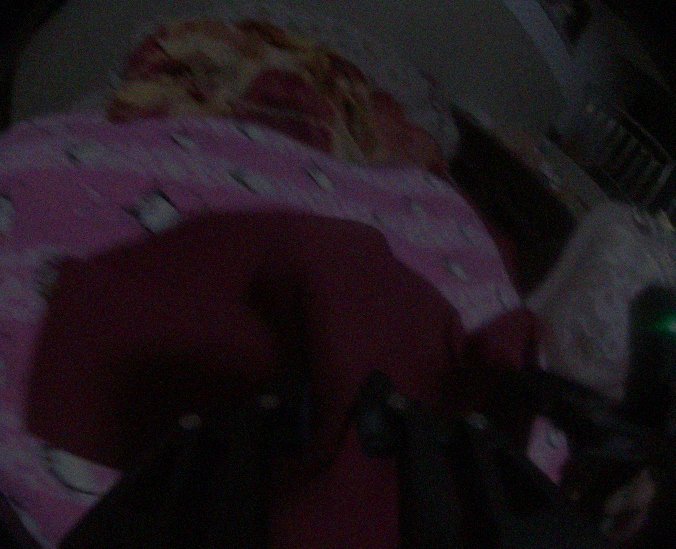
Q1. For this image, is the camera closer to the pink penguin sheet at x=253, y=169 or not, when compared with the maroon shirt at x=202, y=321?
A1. nope

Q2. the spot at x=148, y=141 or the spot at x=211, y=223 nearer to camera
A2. In the depth comparison of the spot at x=148, y=141 and the spot at x=211, y=223, the closer one is the spot at x=211, y=223.

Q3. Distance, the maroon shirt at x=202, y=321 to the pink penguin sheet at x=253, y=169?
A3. The real-world distance between the maroon shirt at x=202, y=321 and the pink penguin sheet at x=253, y=169 is approximately 20.6 centimetres.

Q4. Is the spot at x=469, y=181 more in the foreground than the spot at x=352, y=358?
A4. nope

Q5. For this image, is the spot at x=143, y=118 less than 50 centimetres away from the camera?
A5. yep

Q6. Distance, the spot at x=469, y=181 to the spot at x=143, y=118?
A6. The spot at x=143, y=118 lies at a distance from the spot at x=469, y=181 of about 124.1 centimetres.

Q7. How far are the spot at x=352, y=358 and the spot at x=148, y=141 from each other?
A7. In the real scene, the spot at x=352, y=358 and the spot at x=148, y=141 are separated by 29.8 centimetres, point to point.

